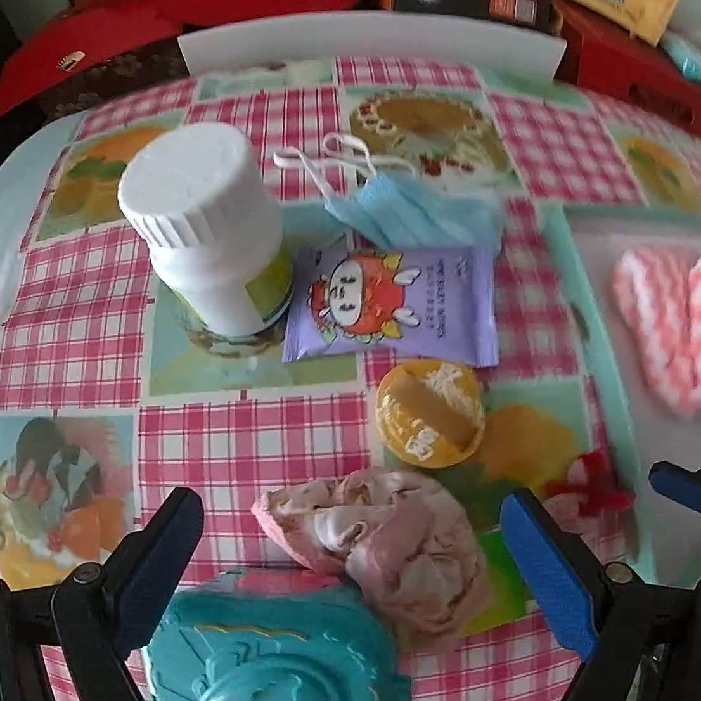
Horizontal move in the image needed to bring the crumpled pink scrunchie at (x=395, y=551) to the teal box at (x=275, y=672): left.
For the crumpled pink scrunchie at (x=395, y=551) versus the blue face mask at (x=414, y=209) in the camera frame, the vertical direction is down.
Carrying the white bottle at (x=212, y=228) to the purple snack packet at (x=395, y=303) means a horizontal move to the right in the frame.
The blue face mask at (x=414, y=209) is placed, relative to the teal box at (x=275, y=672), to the right in this shot.
